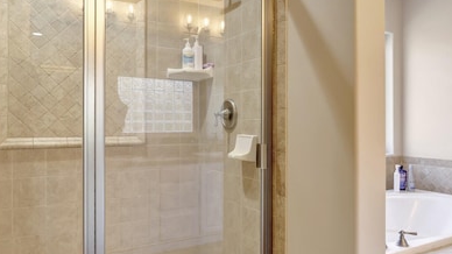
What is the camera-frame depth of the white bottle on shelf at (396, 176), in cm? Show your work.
Edges: (397, 164), (396, 192)
Physical span across the line of sight ≈ 25.9 cm
Apparent span = √((397 − 396)² + (192 − 164)²) = 28 px
Focal length ≈ 350 px
Distance from the camera = focal length × physical span ÷ apparent span = 350 × 25.9 ÷ 28 = 323.8 cm
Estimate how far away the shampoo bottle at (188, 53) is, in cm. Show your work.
Edges: (188, 38), (187, 69)
Physical span across the line of sight ≈ 16.9 cm
Apparent span = √((188 − 187)² + (69 − 38)²) = 31 px
Distance from the camera = focal length × physical span ÷ apparent span = 350 × 16.9 ÷ 31 = 190.8 cm
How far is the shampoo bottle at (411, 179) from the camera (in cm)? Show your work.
Edges: (411, 164), (411, 191)
Physical span across the line of sight ≈ 25.6 cm
Apparent span = 191 − 164 = 27 px
Distance from the camera = focal length × physical span ÷ apparent span = 350 × 25.6 ÷ 27 = 331.9 cm
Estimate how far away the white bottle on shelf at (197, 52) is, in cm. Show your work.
Edges: (196, 36), (198, 69)
Physical span across the line of sight ≈ 18.3 cm
Apparent span = √((198 − 196)² + (69 − 36)²) = 33 px
Distance from the camera = focal length × physical span ÷ apparent span = 350 × 18.3 ÷ 33 = 194.1 cm
